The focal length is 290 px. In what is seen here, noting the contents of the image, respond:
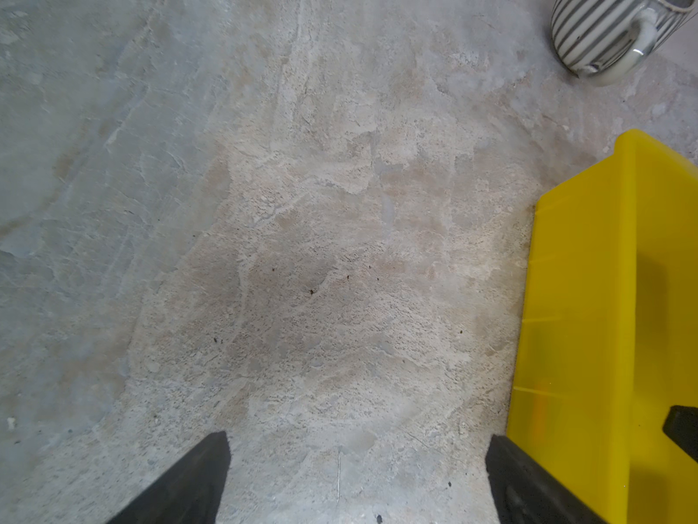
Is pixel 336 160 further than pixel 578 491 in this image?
Yes

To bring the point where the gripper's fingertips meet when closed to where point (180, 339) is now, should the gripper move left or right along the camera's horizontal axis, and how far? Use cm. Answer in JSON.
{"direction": "left", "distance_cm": 9.3}

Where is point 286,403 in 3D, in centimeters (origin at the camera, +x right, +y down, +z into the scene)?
(-3.3, 7.2, 16.2)

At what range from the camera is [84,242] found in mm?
156

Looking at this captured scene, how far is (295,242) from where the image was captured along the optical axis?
7.11 inches

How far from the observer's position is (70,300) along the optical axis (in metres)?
0.15

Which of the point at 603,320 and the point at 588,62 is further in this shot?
the point at 588,62

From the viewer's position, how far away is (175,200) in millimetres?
169

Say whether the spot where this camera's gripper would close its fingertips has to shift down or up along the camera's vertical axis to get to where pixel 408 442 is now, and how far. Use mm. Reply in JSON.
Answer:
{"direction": "down", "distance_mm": 50}

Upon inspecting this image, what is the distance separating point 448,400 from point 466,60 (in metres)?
0.25

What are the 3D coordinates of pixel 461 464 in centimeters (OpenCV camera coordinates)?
(7.1, 11.8, 17.7)

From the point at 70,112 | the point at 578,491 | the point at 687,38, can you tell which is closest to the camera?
the point at 578,491

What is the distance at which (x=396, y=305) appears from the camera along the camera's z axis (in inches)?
7.39

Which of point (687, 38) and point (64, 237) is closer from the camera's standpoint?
point (64, 237)

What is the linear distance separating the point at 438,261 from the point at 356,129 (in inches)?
4.07

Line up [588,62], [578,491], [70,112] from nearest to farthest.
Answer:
[578,491], [70,112], [588,62]

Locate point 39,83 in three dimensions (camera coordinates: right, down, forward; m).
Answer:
(-0.161, -0.088, 0.165)

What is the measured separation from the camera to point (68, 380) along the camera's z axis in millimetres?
143

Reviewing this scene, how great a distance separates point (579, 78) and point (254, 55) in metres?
0.30

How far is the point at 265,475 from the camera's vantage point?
0.501ft

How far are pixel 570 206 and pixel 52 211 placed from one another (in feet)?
1.00

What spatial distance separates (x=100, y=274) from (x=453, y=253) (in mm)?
205

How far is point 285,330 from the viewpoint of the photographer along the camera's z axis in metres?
0.17

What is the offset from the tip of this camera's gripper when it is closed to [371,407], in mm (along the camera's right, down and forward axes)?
(8, 29, 77)

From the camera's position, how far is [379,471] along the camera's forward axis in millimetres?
165

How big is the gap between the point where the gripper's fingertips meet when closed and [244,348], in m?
0.09

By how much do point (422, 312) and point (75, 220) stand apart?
0.642ft
